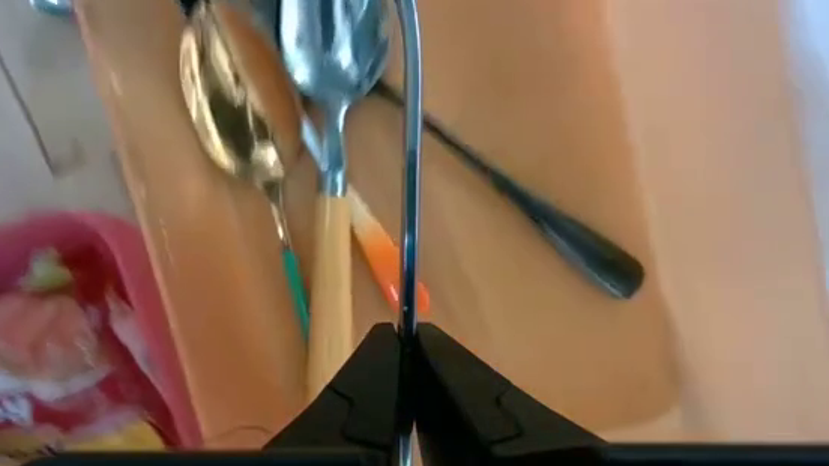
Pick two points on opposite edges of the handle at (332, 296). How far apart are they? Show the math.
Actual size ≈ 1.5 cm
Edges: (313, 295), (350, 298)
Size in pixels = √((350 − 313)² + (298 − 295)²) = 37 px
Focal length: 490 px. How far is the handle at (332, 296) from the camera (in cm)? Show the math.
Depth = focal length × actual size ÷ size in pixels = 490 × 1.5 ÷ 37 = 19.9 cm
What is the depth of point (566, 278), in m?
0.206
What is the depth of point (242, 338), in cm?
20.5
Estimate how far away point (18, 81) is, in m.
0.202
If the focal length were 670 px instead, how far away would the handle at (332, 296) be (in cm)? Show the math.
Depth = focal length × actual size ÷ size in pixels = 670 × 1.5 ÷ 37 = 27.2 cm
